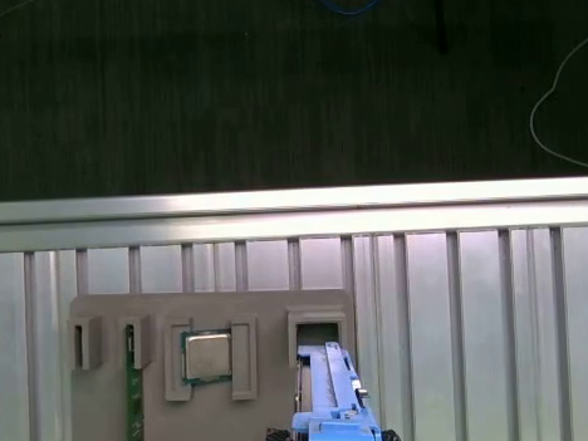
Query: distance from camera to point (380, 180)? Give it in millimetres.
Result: About 1206 mm
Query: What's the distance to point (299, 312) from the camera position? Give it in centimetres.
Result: About 34.3 cm
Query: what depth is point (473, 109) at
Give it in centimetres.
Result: About 121.7 cm
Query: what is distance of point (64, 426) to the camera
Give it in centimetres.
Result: About 36.3 cm
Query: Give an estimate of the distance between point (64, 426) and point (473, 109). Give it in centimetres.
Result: About 113.2 cm
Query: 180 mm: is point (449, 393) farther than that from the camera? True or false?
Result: True
